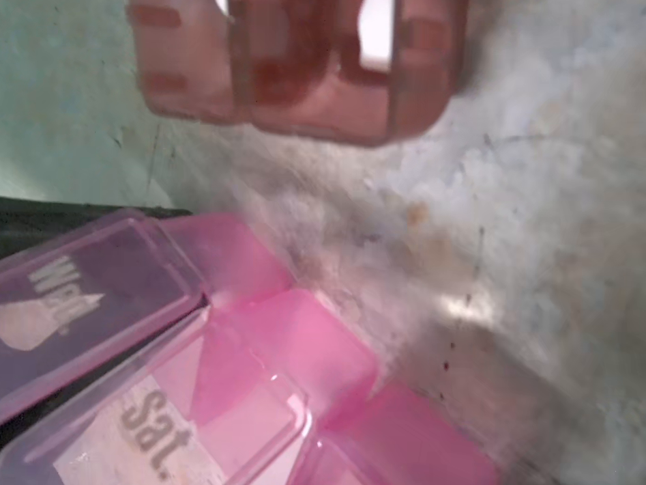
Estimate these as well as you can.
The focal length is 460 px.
The spot at (x=48, y=106) farther than the spot at (x=151, y=445) by?
(A) 1.4 in (B) 6.6 in (C) 3.1 in (D) 14.0 in

(C) 3.1 in

Estimate, in the real 3D scene, the distance from the pink pillbox located at (x=275, y=371) to the spot at (x=194, y=125).
(A) 2.4 in (B) 3.9 in (C) 10.3 in (D) 6.3 in

(A) 2.4 in

The pink pillbox located at (x=275, y=371) — depth?
(A) 3.5 in (B) 1.9 in

(A) 3.5 in

Quick sanity check: the spot at (x=475, y=135) more than 1.1 in out from the camera?
(A) Yes (B) No

(A) Yes

Where along the depth axis is the spot at (x=125, y=332), counting from the camera?
(A) 0.7 in (B) 1.6 in (C) 3.5 in (D) 0.3 in

(C) 3.5 in

Which has the lower depth value, the spot at (x=335, y=244) or the spot at (x=563, y=446)?
(A) the spot at (x=563, y=446) (B) the spot at (x=335, y=244)

(A) the spot at (x=563, y=446)

